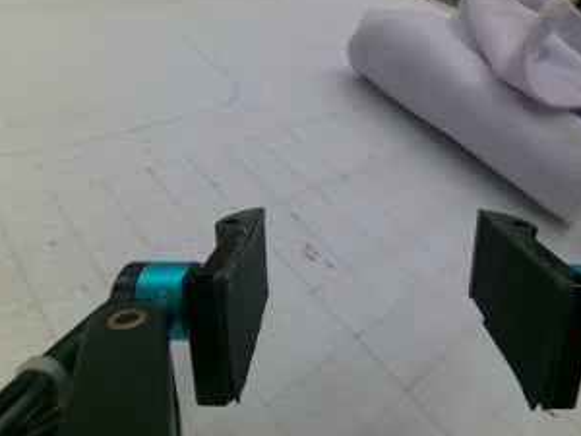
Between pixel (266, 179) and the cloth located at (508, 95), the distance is 0.136 m.
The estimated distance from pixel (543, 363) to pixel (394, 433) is 0.070 m.
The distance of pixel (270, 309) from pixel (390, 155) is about 0.125 m.
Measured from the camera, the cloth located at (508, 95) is 0.215 m away.
